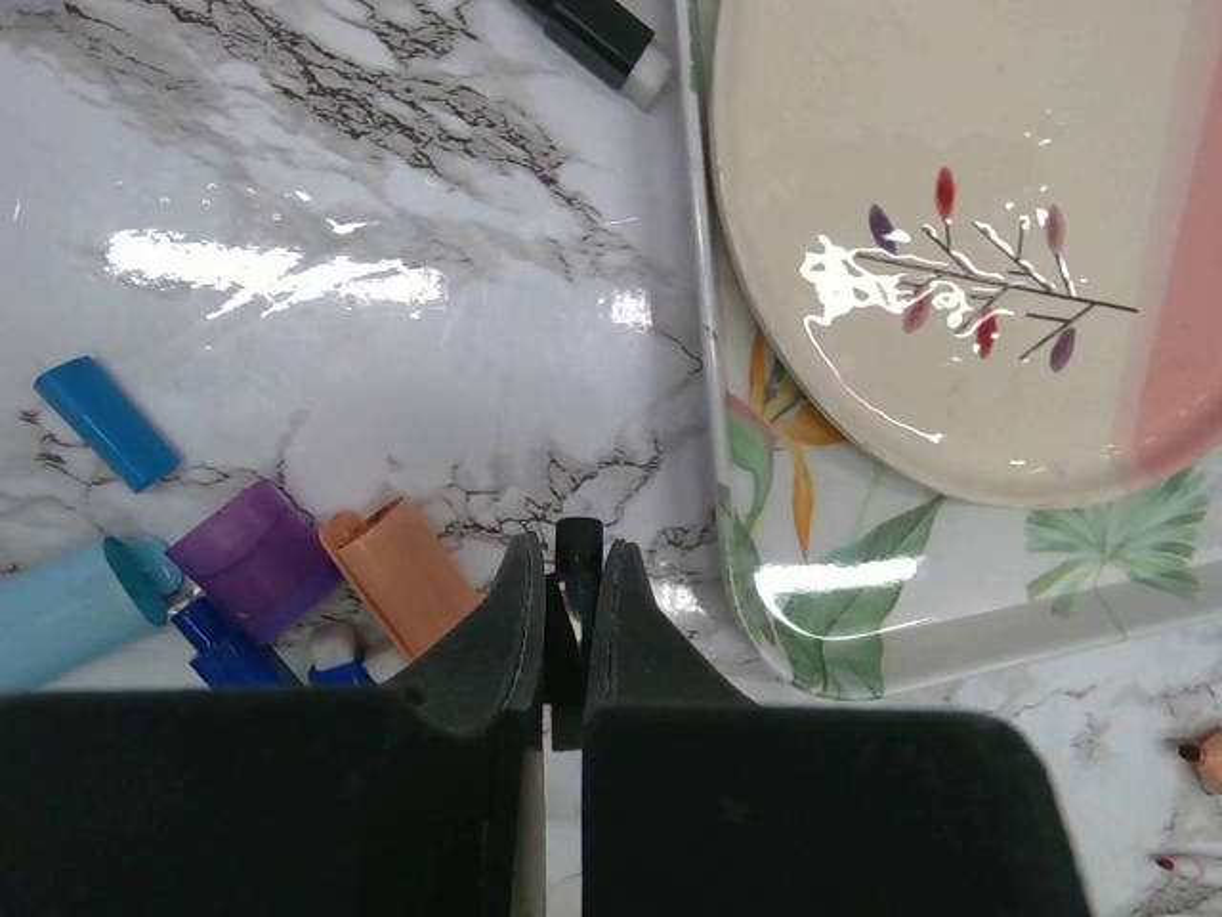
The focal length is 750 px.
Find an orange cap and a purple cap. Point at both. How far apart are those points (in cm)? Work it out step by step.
Orange cap: at (392, 558), depth ≈ 16.9 cm
Purple cap: at (252, 554), depth ≈ 16.6 cm
Difference in the image plane ≈ 3.0 cm
Depth difference = 16.9 - 16.6 = 0.3 cm
Straight-line distance = √(difference in the image plane² + depth difference²) = √(3.0² + 0.3²) = 3.0 cm
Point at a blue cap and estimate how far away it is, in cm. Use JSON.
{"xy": [83, 392], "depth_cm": 15.9}
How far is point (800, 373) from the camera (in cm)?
19.1
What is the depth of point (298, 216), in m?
0.17
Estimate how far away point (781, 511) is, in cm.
20.9
